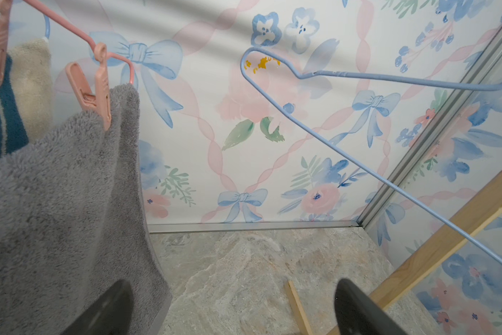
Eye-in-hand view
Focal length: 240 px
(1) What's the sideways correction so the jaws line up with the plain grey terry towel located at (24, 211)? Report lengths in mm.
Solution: 125 mm to the left
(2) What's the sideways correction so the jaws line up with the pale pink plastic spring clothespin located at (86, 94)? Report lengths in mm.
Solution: 124 mm to the left
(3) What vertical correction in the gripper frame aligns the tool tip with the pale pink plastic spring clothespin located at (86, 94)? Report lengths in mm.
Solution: 36 mm up
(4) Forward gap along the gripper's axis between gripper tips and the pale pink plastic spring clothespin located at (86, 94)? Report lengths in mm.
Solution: 140 mm
